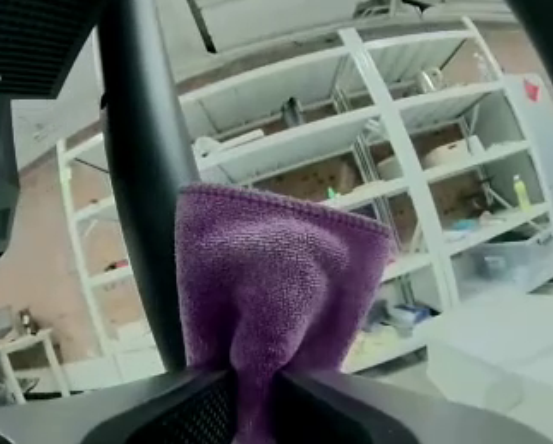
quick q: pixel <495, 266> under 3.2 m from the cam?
yes
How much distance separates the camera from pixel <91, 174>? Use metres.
2.06 m
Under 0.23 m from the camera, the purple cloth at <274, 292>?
yes
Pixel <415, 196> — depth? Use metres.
1.30 m
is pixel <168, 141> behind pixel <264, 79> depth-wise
no
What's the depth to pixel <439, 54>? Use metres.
1.65 m
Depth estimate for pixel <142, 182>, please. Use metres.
0.12 m
